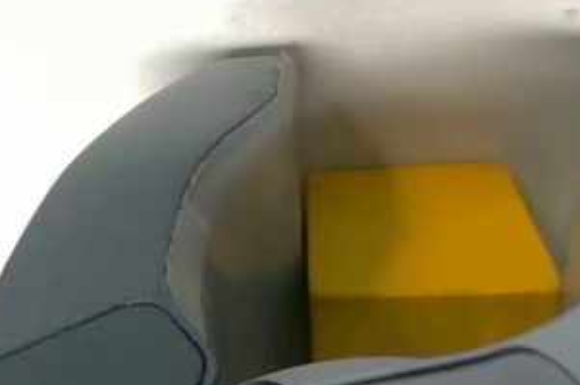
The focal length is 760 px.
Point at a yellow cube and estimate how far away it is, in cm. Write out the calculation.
Position in the image: (428, 249)
Edges: (309, 264), (550, 255)
Size in the image = sqrt((550 - 309)^2 + (264 - 255)^2) = 241 px
Actual size: about 3.8 cm
Depth = focal length * actual size / size in the image = 760 * 3.8 / 241 = 12.0 cm
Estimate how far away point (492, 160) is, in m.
0.139
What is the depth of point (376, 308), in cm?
11.5
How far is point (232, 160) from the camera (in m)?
0.099
